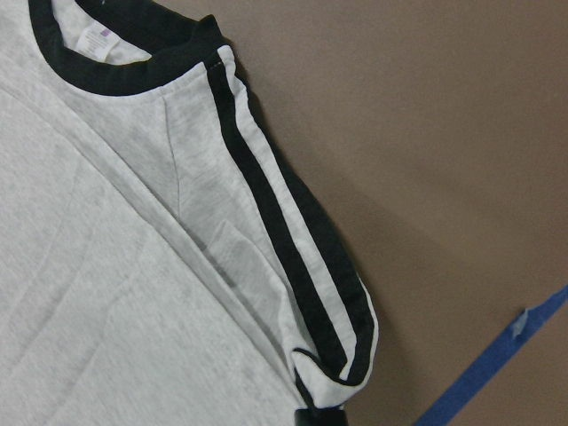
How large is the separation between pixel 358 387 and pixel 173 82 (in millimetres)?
193

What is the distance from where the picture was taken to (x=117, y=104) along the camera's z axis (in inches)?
10.04

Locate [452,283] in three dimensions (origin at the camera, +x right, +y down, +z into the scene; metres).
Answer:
(0.078, 0.034, 0.192)

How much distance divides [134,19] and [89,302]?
177 mm

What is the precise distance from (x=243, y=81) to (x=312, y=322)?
0.137 m

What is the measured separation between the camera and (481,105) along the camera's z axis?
0.195 m

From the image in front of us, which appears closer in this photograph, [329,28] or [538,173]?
[538,173]

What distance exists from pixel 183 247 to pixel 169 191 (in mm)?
34

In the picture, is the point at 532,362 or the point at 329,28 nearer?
the point at 532,362

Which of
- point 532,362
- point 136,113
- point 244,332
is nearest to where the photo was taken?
point 532,362

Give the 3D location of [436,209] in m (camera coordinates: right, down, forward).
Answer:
(0.072, -0.001, 0.196)

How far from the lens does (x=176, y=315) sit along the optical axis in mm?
232

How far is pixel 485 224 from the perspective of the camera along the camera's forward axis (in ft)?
0.623

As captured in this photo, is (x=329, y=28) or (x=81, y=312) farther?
(x=81, y=312)

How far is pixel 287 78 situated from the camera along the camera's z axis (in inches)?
8.80

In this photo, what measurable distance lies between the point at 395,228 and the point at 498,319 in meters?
0.061

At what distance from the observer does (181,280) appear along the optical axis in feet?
0.764

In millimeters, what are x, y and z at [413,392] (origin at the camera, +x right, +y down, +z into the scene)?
(60, 86, 194)

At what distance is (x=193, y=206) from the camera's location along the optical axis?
234 millimetres

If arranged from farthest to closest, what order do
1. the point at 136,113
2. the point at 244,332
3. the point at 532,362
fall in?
1. the point at 136,113
2. the point at 244,332
3. the point at 532,362

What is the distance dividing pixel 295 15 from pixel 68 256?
0.653ft

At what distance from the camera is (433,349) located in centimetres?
19.2

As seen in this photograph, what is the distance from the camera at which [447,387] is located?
0.622 feet
